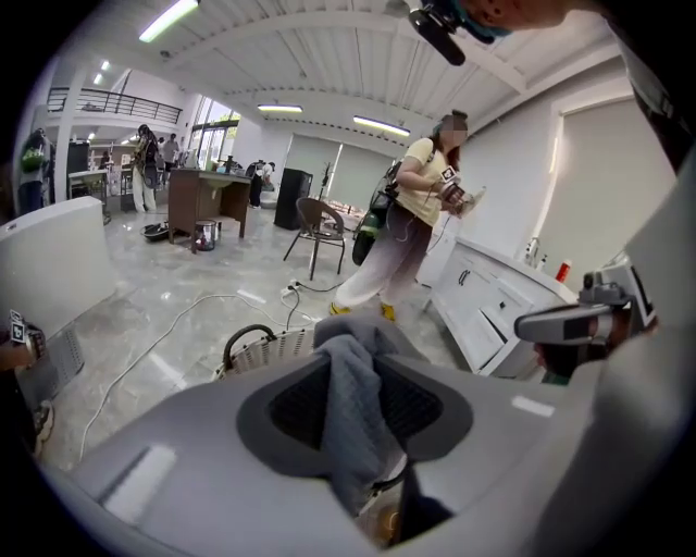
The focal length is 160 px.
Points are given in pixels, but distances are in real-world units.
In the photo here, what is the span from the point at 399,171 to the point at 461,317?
99.9 cm

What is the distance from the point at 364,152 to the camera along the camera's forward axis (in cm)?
348.1

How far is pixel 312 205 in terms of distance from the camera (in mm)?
1555

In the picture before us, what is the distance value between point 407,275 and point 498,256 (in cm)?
60.3

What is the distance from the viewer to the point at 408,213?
0.88 m

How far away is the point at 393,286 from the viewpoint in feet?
3.88

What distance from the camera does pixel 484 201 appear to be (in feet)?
5.31

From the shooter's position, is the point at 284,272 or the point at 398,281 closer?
the point at 398,281

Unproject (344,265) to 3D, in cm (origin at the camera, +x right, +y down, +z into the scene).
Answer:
(-9.3, -12.0, 199.7)

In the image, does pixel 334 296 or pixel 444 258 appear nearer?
pixel 334 296

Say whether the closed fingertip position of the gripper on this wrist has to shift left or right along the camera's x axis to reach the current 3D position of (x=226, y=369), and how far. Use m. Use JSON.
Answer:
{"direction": "left", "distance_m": 0.245}

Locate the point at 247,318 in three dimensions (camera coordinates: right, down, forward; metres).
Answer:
(-0.593, 0.242, 0.823)

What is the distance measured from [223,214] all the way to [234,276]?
1.19 m

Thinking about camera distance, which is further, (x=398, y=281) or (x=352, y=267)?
(x=352, y=267)

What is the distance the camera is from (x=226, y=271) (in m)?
1.13

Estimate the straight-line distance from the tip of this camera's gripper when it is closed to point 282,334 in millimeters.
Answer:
302

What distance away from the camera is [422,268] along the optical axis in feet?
7.52

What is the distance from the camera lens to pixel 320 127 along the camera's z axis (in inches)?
130.34

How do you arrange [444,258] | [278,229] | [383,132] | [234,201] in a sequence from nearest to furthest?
[234,201] < [444,258] < [278,229] < [383,132]

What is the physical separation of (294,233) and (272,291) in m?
1.80

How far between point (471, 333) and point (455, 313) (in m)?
0.24

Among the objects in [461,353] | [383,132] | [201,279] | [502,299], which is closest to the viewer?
[502,299]

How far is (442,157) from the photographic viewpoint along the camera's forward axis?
759mm

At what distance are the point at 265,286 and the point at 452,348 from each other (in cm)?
155.9

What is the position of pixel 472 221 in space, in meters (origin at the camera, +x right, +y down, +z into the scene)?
(1.573, -0.710, 1.795)

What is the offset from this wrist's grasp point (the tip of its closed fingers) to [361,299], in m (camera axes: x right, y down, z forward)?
(0.053, 0.096, 0.899)

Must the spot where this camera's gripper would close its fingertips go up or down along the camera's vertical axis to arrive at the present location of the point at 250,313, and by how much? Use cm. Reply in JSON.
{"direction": "down", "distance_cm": 17.1}
